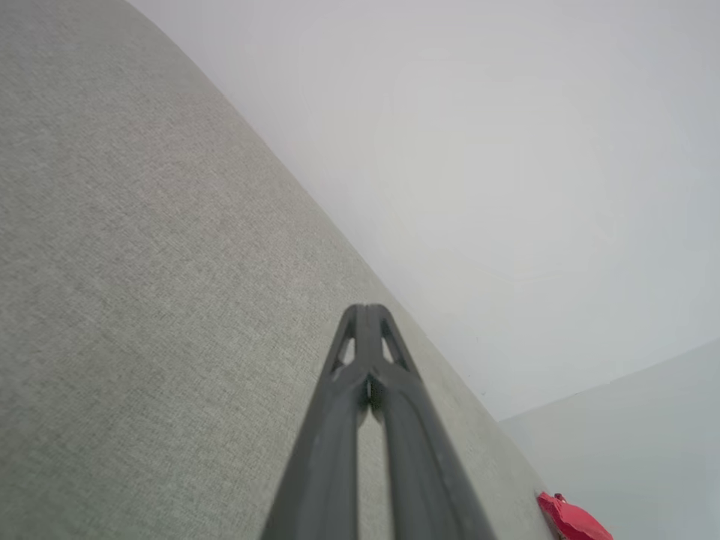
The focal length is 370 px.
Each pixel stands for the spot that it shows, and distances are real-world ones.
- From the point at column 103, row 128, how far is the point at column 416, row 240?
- about 48.8 cm
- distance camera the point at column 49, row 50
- about 23.2 cm
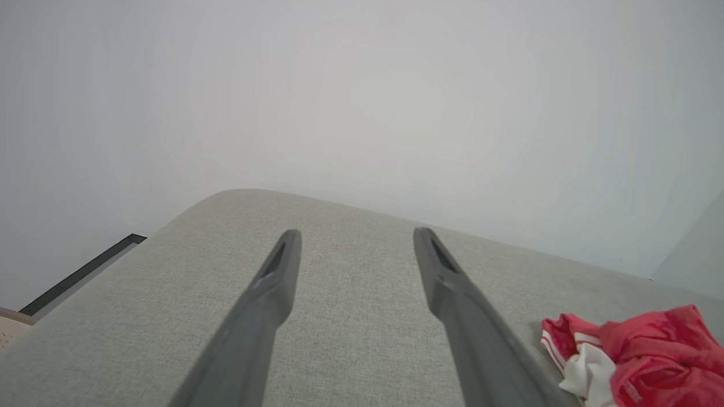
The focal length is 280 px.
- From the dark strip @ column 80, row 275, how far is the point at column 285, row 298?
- about 95.8 cm
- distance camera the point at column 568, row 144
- about 57.2 cm
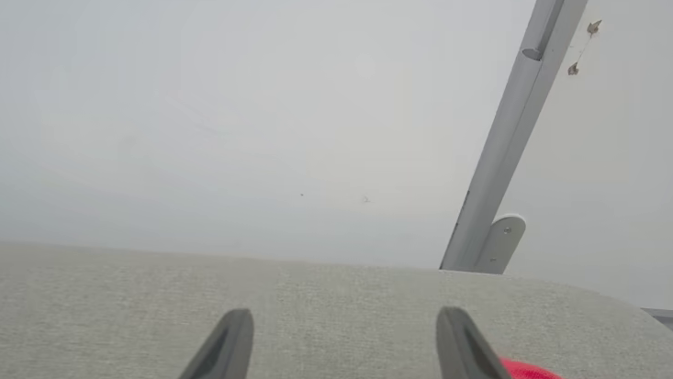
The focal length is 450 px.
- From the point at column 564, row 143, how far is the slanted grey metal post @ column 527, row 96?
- about 10.0 cm
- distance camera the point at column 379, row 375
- about 26.2 cm
